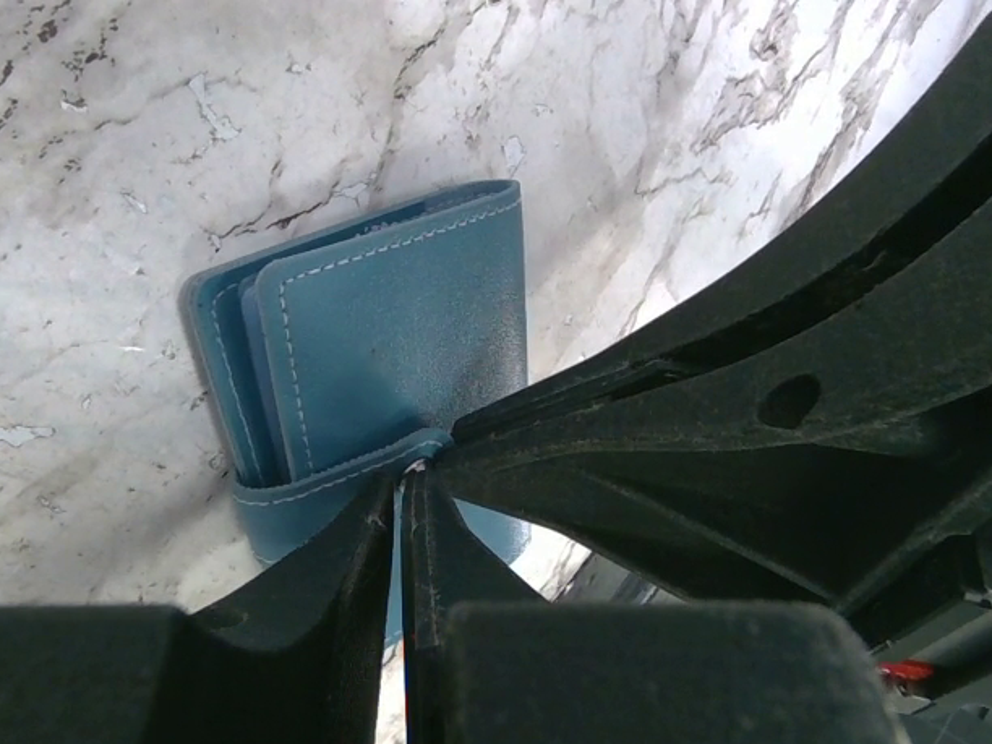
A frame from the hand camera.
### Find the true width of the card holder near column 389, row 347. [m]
about 0.051 m

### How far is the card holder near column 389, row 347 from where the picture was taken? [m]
about 0.143 m

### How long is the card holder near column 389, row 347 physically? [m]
about 0.073 m

